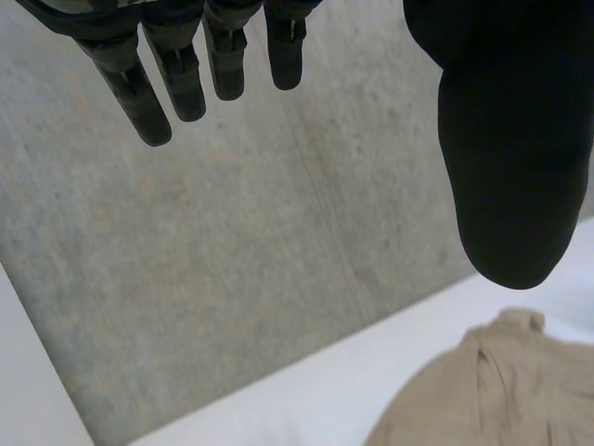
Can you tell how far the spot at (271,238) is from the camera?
The spot at (271,238) sits about 71 cm away.
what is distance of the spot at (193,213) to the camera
It's roughly 67 cm from the lens.
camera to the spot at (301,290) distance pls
Around 73 cm.
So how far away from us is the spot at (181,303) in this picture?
68 cm from the camera.
